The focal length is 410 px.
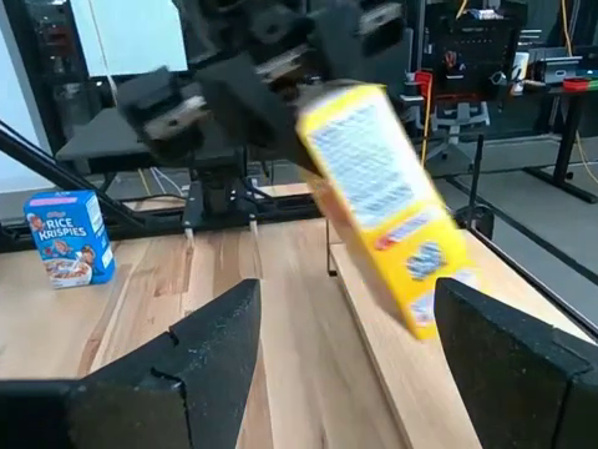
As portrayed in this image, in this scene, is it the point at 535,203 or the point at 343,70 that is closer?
the point at 343,70

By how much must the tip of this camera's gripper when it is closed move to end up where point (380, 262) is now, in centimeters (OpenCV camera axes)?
(2.6, 0.0, 9.3)

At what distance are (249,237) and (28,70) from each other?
3357 mm

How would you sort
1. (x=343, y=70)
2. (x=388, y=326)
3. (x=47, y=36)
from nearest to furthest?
(x=343, y=70)
(x=388, y=326)
(x=47, y=36)

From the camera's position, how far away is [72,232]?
52.9 centimetres

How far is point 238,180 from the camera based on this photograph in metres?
0.72

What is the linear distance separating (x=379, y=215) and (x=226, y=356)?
0.446ft

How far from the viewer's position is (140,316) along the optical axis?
49.7cm

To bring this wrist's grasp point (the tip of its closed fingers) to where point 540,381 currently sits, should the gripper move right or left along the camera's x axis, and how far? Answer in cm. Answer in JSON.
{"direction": "right", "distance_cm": 2.4}

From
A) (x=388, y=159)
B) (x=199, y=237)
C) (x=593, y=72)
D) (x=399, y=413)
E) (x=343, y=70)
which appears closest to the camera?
(x=388, y=159)

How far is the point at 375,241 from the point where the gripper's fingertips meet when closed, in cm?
9.4

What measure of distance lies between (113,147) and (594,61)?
541.5 centimetres

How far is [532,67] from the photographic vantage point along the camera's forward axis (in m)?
2.62

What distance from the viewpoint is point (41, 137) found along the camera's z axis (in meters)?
3.31

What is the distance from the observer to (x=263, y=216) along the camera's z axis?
71.2 centimetres

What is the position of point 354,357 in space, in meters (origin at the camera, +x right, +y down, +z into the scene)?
(0.057, 0.137, 0.415)

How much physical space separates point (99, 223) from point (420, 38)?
3349 millimetres

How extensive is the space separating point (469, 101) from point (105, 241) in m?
2.35

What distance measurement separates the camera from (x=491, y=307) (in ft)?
0.28

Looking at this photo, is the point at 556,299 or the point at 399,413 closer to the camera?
the point at 399,413

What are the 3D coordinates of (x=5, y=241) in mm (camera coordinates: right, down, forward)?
(-465, 27, 654)

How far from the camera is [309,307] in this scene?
0.49 meters

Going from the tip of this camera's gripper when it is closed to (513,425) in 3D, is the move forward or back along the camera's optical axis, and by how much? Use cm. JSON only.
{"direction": "back", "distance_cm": 3.9}

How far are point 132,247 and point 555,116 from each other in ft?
16.94

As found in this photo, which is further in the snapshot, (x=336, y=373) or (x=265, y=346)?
(x=265, y=346)

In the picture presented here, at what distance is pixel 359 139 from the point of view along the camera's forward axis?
0.622ft

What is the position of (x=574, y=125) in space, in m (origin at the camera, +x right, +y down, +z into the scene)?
(2.137, -0.768, 3.035)
